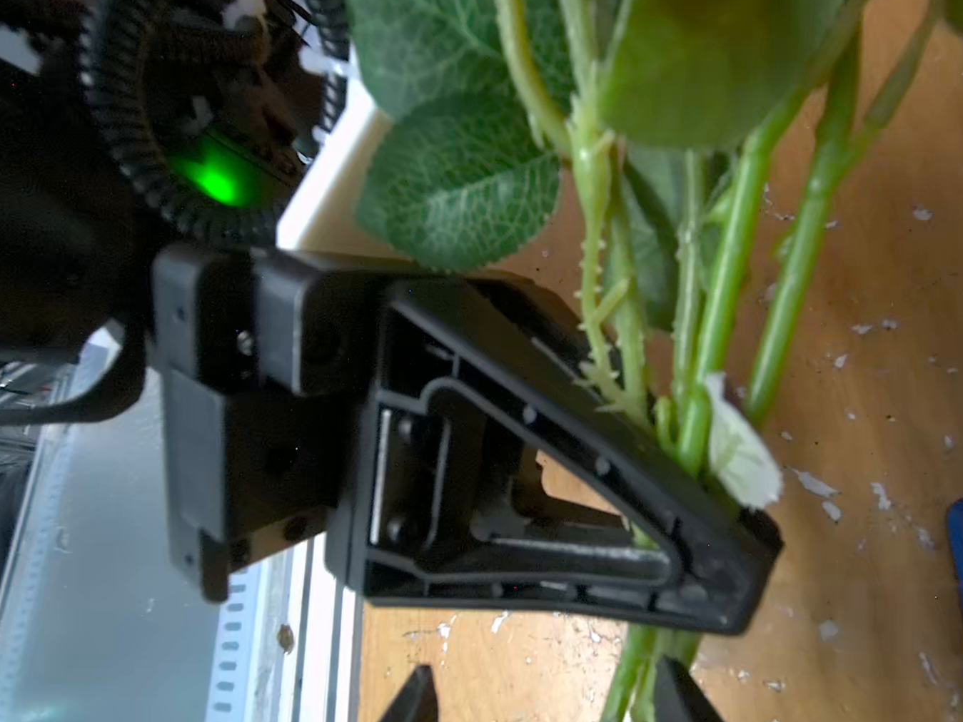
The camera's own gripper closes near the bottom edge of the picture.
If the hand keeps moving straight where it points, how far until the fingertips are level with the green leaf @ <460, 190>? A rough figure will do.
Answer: 4 cm.
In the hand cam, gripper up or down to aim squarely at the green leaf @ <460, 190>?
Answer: Up.
